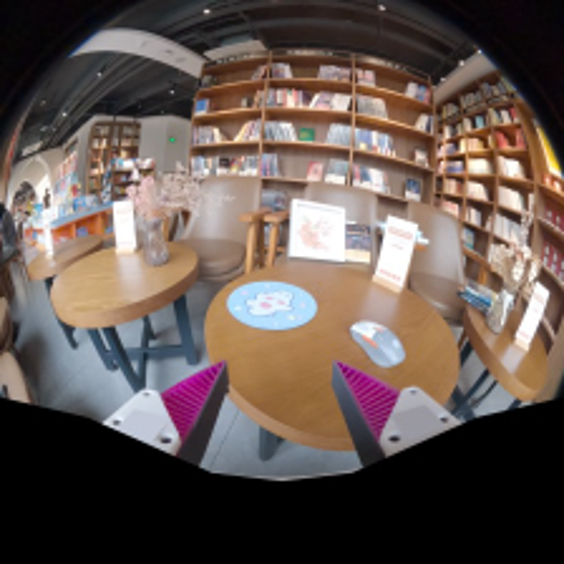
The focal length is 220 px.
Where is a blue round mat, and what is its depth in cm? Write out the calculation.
Position in the image: (273, 305)
Edges: (227, 304), (315, 304)
Size in the image = 315 - 227 = 88 px
Actual size ~ 20.3 cm
Depth = focal length * actual size / size in the image = 220 * 20.3 / 88 = 50.8 cm
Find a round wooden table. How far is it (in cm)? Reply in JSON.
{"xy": [265, 378], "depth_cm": 31.0}
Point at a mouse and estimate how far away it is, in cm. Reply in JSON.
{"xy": [378, 341], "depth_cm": 35.5}
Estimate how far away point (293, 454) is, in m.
0.590
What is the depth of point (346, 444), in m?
0.223
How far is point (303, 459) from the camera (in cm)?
57.1
